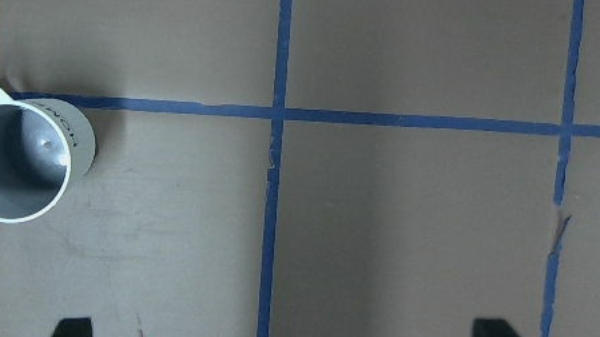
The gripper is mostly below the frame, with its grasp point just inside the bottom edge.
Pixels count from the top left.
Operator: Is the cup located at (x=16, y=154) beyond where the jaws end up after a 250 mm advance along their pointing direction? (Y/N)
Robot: Y
